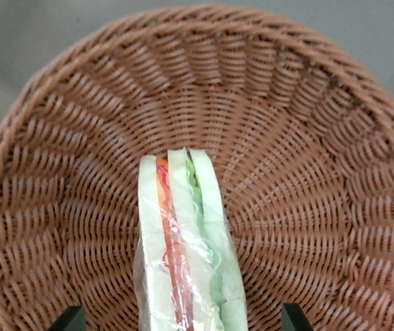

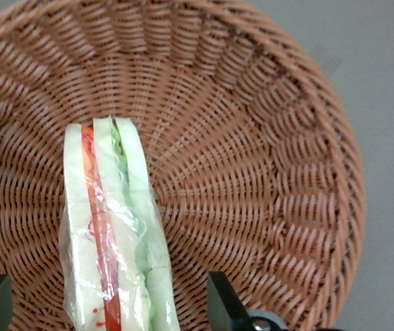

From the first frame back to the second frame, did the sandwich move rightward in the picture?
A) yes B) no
B
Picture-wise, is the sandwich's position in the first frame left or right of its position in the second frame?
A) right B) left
A
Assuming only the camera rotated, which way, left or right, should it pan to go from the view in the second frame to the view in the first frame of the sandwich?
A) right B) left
B
